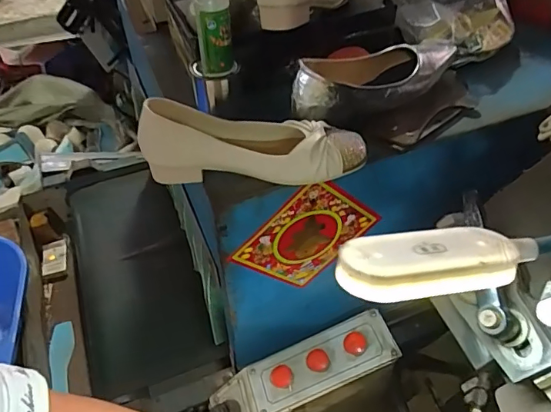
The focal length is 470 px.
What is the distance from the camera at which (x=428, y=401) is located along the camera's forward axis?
2.671 ft

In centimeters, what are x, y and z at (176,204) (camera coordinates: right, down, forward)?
(-20.3, -0.2, 96.1)

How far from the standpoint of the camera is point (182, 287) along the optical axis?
3.218ft

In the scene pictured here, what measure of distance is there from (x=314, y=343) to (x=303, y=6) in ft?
1.608

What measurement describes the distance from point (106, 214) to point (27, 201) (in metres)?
0.202

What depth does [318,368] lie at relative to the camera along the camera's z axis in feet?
2.306

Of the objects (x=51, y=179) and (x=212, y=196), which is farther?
(x=51, y=179)

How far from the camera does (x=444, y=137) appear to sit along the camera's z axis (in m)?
0.591

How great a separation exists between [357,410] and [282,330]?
175 millimetres

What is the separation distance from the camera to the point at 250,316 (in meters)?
0.677

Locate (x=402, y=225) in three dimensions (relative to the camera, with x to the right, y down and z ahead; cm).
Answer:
(17.9, 2.8, 66.0)

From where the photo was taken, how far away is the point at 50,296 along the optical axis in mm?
1107

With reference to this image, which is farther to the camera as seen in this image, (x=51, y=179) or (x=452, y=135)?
(x=51, y=179)

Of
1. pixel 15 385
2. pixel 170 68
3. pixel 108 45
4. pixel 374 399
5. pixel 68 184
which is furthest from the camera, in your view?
pixel 108 45

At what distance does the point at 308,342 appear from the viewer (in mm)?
743

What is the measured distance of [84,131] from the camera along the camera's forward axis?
1.876 m

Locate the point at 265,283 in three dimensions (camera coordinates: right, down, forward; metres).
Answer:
(-0.013, 0.107, 0.647)

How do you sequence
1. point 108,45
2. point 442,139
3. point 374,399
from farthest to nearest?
point 108,45 → point 374,399 → point 442,139

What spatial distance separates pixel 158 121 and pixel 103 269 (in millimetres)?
674

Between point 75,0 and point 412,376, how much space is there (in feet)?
4.614

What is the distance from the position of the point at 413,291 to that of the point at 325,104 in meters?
0.395

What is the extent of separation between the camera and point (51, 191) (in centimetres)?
118.6

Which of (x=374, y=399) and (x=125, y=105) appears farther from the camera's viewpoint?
(x=125, y=105)
